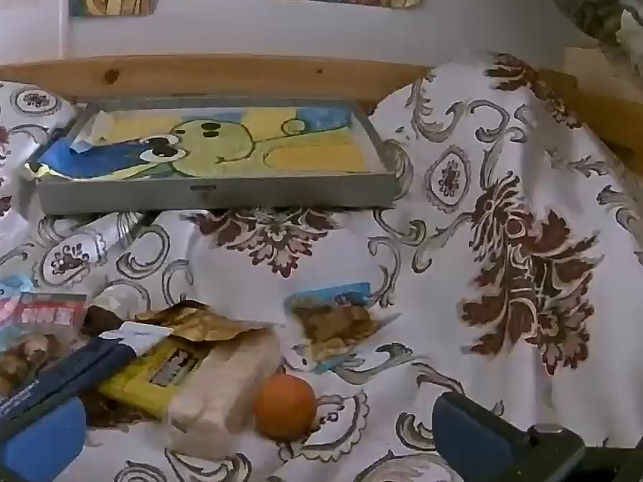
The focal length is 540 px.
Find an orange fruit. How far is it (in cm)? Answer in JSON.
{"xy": [286, 402], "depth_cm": 29.5}
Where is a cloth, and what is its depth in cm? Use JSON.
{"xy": [537, 282], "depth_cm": 33.7}
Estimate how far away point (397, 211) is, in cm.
51.0
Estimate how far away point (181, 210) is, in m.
0.505
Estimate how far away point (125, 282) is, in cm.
43.1
